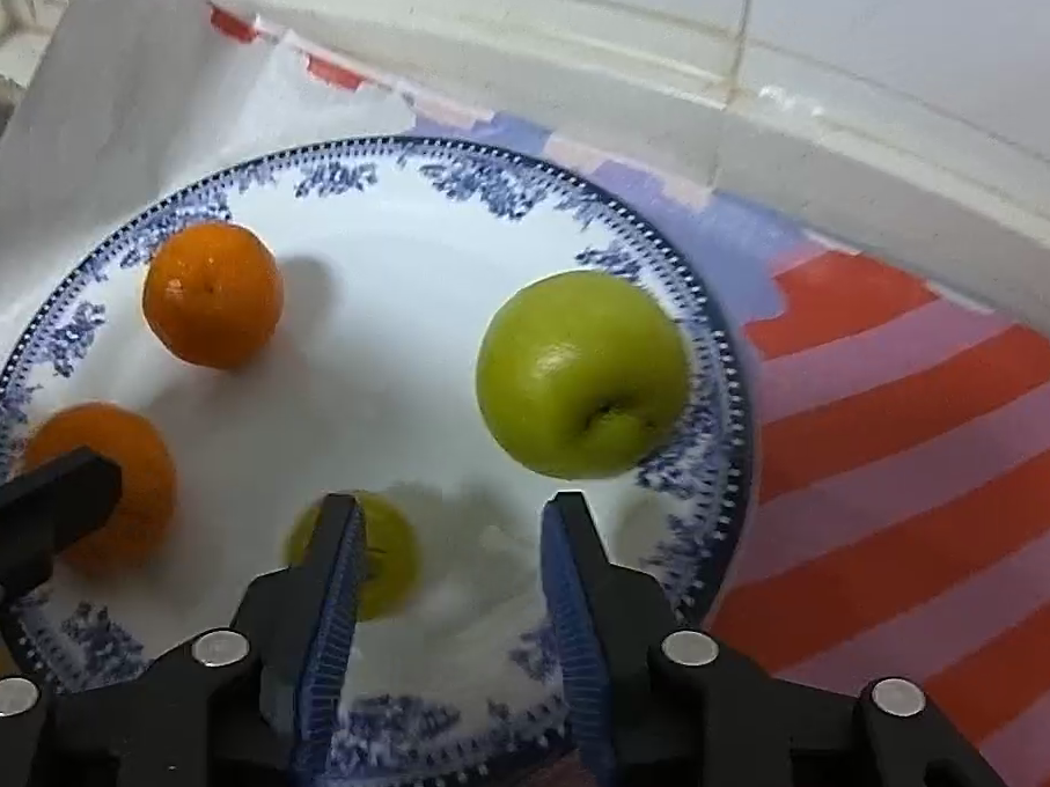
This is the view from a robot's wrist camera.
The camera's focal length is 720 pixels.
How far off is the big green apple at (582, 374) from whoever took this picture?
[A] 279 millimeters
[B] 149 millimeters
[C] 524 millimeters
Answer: B
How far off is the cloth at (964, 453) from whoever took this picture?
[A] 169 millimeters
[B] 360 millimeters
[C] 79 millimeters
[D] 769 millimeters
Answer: A
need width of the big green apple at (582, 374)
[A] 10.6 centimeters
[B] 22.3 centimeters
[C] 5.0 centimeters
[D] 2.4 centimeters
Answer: C
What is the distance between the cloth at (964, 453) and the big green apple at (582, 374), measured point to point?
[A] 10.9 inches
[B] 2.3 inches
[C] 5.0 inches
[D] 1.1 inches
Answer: C
